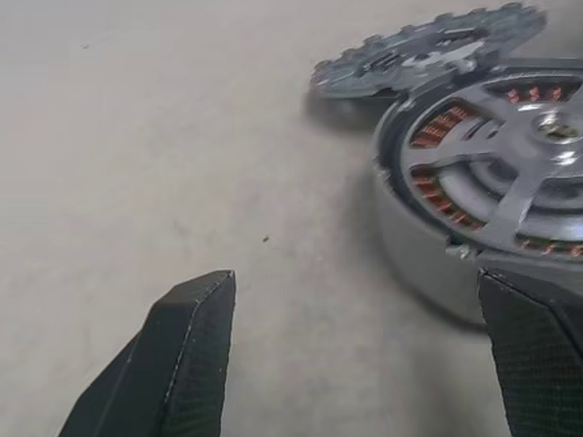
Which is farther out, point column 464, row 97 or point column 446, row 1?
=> point column 446, row 1
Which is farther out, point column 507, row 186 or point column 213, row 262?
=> point column 213, row 262
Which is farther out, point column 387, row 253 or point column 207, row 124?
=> point column 207, row 124
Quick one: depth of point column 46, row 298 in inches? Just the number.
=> 6.0
